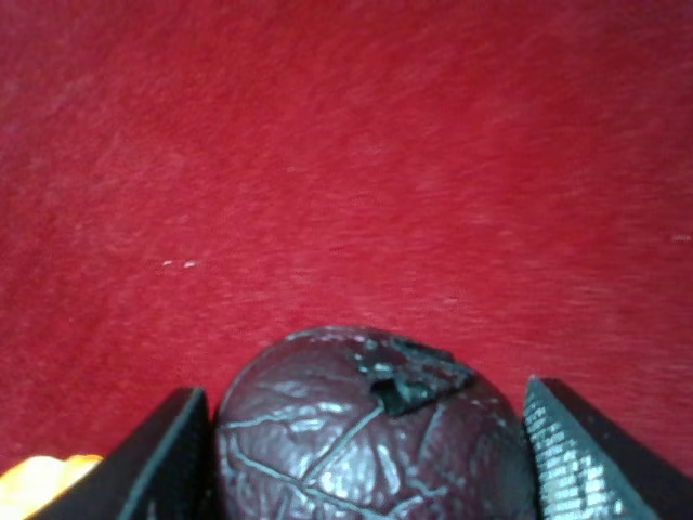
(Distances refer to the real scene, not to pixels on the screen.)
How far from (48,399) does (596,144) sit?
199mm

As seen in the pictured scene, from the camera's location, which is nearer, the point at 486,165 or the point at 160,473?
the point at 160,473

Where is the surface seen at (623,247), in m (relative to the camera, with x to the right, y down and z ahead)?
(0.077, -0.004, 0.187)

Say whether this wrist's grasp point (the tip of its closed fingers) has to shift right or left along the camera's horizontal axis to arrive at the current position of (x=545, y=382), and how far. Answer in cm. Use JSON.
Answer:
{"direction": "right", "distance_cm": 3.2}

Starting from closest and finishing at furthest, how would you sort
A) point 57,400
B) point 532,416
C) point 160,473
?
point 160,473, point 532,416, point 57,400

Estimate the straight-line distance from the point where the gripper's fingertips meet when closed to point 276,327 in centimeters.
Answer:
9.7

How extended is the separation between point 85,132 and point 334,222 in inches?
3.97

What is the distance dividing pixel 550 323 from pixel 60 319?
16.6cm

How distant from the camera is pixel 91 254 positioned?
23.5 centimetres

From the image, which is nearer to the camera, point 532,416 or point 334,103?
point 532,416

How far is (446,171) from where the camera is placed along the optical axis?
0.666ft

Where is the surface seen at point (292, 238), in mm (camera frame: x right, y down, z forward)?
(-18, -7, 215)

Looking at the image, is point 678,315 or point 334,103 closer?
point 678,315

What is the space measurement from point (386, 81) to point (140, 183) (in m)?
0.09

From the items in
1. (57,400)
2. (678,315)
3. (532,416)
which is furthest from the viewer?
(57,400)

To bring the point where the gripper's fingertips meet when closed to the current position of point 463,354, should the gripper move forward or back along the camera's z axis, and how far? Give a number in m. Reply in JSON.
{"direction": "forward", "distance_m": 0.076}

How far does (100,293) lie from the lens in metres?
0.23

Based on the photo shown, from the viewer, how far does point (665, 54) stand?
0.19m

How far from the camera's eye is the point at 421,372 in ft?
0.34

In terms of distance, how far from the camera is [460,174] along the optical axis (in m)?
0.20

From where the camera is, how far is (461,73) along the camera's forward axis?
20.5 centimetres

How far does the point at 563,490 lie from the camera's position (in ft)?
0.35

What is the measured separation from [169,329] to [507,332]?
4.37 inches

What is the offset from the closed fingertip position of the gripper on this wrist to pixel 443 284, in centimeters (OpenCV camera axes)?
(2.6, -2.3, 8.0)

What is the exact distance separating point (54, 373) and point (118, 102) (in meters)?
0.10

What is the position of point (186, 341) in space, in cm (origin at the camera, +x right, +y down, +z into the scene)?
(-5.4, 2.7, 22.1)

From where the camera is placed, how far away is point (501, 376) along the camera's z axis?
7.57 inches
